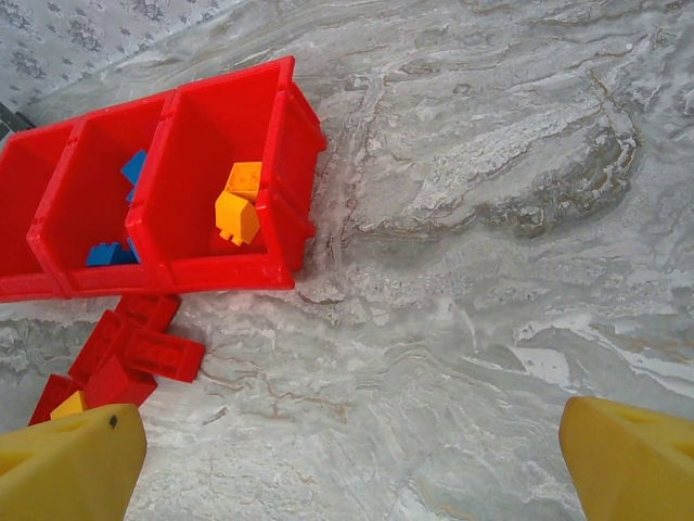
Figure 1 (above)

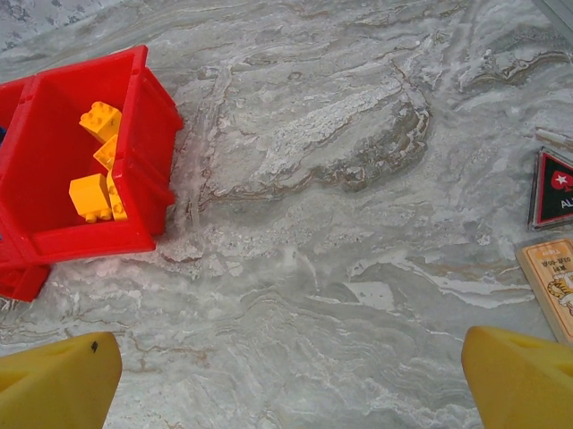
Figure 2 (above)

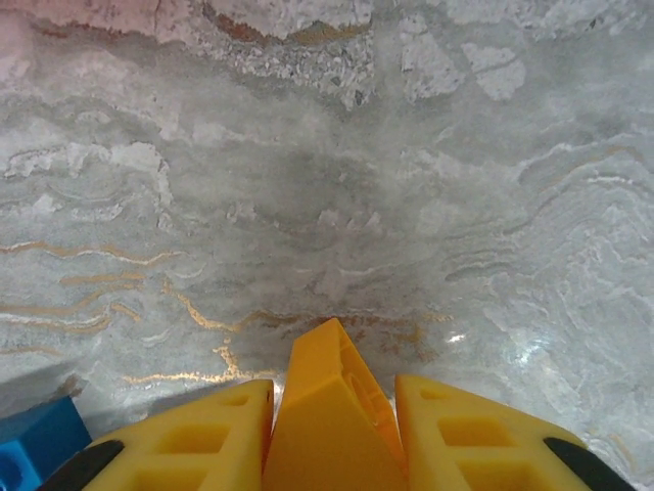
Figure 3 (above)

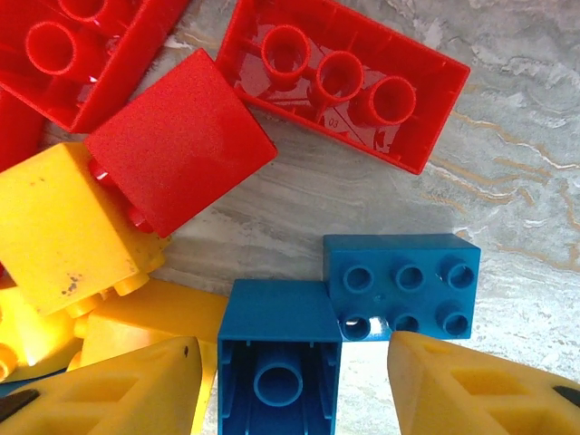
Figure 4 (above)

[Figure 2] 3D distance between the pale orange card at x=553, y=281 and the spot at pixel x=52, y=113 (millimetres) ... 433
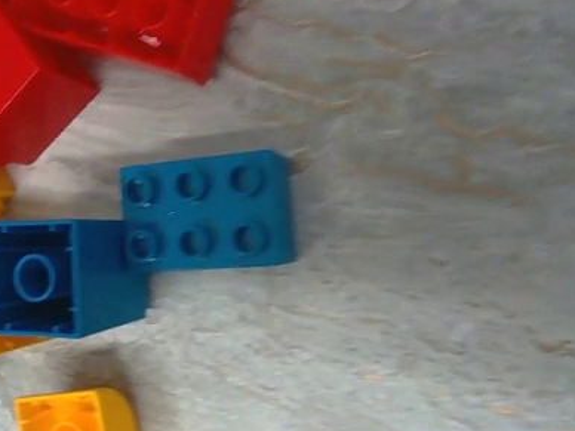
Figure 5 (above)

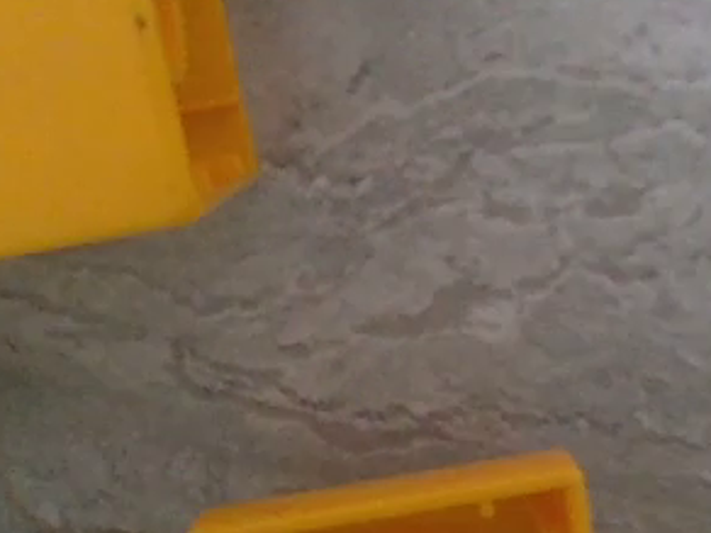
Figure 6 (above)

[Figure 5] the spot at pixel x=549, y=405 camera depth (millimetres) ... 157
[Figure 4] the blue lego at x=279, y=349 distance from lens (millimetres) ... 96
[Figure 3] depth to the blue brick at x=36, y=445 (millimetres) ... 97
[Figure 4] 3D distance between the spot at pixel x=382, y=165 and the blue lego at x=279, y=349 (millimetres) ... 70
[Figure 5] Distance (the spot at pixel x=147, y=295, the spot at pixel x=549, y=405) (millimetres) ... 119
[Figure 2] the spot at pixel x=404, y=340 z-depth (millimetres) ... 234
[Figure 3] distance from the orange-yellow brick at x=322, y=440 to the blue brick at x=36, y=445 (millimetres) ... 76
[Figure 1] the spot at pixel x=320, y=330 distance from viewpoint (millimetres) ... 320
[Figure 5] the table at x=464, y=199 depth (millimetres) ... 164
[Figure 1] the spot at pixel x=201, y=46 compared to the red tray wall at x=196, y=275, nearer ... red tray wall at x=196, y=275
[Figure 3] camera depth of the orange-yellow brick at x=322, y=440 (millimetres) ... 74
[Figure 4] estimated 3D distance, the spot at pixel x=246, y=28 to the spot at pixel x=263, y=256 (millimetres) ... 73
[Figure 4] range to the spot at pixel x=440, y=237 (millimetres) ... 122
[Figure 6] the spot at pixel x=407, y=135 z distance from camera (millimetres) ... 91
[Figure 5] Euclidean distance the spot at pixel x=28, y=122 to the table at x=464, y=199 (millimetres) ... 134
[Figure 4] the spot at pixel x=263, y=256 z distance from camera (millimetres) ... 128
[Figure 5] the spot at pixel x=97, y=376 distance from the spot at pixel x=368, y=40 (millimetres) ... 139
